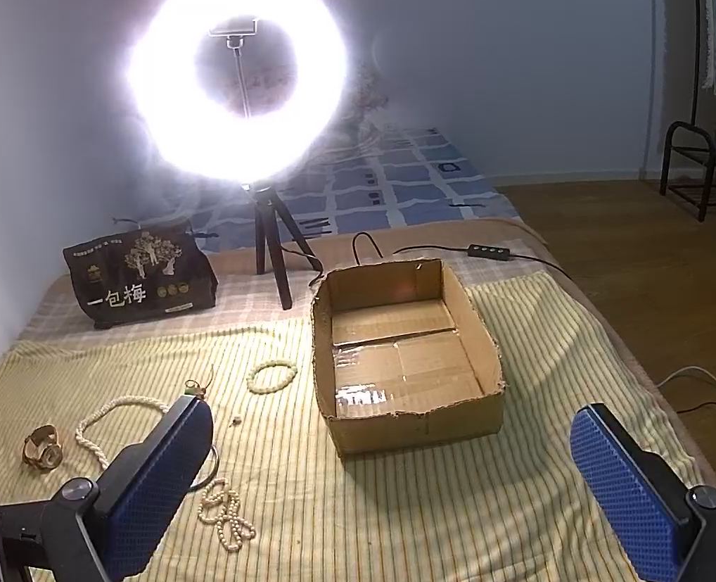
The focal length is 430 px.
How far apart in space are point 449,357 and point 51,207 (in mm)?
877

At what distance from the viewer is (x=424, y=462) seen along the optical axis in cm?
38.2

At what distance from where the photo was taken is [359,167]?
127.5 centimetres

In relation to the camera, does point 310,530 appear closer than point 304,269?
Yes

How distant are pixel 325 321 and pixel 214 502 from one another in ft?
0.869

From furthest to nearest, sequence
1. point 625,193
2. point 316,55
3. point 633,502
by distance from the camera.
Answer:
point 625,193
point 316,55
point 633,502

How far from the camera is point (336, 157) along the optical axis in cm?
136.4

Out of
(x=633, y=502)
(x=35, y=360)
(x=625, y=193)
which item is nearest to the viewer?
(x=633, y=502)

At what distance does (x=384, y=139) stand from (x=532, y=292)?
3.857 feet

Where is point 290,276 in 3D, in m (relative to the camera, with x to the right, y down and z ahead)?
(-0.114, -0.024, 0.723)

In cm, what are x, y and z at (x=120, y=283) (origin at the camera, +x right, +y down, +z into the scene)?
(-38.2, -0.8, 62.2)

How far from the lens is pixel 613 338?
0.499 meters

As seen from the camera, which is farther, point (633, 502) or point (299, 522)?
point (299, 522)

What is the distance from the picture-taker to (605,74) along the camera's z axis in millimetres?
1629

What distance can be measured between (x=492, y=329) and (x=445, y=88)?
1.507 m

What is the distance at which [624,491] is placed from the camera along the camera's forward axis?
0.073 metres

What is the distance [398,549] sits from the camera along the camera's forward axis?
309 millimetres

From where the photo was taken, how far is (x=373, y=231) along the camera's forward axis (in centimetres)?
83.3

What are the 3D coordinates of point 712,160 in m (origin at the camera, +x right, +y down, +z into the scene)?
(1.452, -0.527, 1.281)

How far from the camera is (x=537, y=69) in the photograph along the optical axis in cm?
164.2

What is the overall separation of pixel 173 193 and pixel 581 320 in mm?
1259

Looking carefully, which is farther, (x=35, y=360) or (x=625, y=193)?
(x=625, y=193)

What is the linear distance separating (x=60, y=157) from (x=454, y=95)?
5.076 ft
